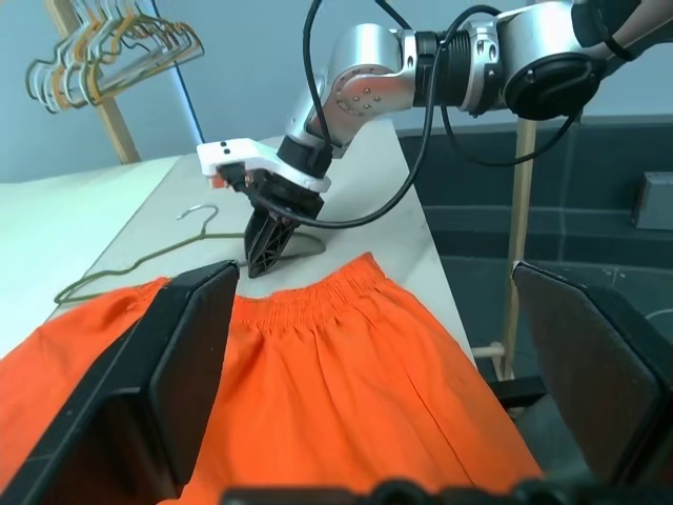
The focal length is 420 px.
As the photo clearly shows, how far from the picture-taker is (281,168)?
1.175 ft

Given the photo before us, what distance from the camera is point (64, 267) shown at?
47.9 centimetres

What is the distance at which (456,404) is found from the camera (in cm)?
21.1

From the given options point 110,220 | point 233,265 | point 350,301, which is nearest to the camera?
point 233,265

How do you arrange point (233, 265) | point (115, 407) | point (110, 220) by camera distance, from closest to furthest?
1. point (115, 407)
2. point (233, 265)
3. point (110, 220)

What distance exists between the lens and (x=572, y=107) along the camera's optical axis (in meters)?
0.31

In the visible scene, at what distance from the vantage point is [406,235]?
1.351ft

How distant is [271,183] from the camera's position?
36.2 centimetres

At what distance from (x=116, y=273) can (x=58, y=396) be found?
7.28 inches

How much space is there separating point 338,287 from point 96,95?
0.55m

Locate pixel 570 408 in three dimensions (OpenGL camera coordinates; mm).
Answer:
(47, -31, -81)

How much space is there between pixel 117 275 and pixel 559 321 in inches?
17.96

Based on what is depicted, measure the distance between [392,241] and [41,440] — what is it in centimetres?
36.6

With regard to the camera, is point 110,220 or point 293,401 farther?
point 110,220

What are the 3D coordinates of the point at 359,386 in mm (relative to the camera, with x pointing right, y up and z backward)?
(14, -75, -236)

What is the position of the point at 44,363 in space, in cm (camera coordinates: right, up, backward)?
(-21.5, -8.1, -30.6)

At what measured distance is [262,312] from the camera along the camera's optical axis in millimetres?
332

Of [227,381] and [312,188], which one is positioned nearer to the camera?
[227,381]

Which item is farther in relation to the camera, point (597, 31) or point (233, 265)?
point (597, 31)

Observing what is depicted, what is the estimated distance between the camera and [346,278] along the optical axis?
320mm

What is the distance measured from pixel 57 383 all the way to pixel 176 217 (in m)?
0.28

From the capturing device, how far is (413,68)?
1.031 ft

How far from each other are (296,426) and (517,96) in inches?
10.87
